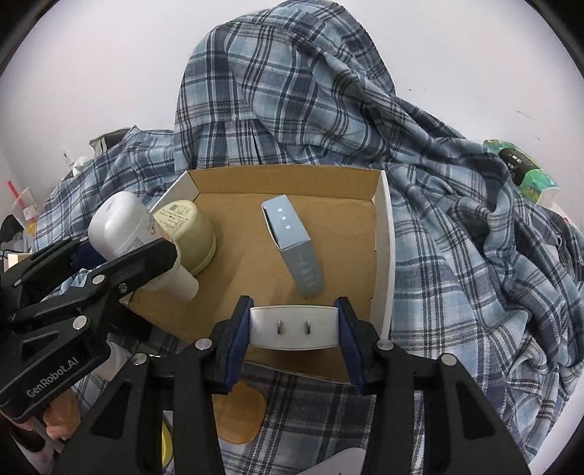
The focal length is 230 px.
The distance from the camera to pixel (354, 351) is 3.1 inches.
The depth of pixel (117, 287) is 3.1 inches.
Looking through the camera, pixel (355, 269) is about 7.1 inches away.
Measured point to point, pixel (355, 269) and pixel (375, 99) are 6.3 inches apart.
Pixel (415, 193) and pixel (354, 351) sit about 7.2 inches from each other.
